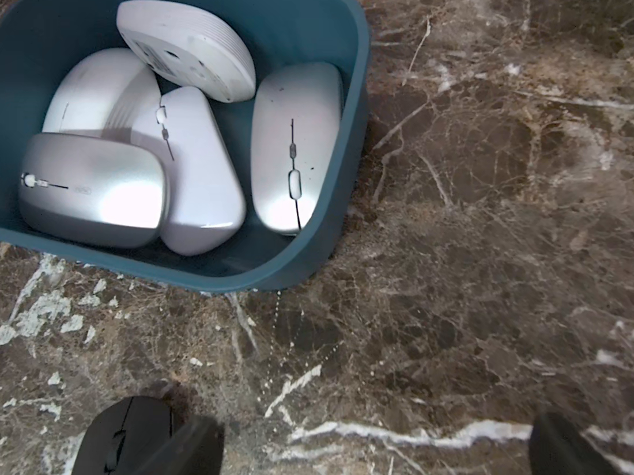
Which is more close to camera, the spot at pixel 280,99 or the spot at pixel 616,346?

The spot at pixel 616,346

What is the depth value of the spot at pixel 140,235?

Roughly 23.7 cm

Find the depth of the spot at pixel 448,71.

Roughly 24.1 cm

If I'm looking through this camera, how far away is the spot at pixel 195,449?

Roughly 9.0 cm

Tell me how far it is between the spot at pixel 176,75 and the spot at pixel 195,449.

Roughly 24.6 cm

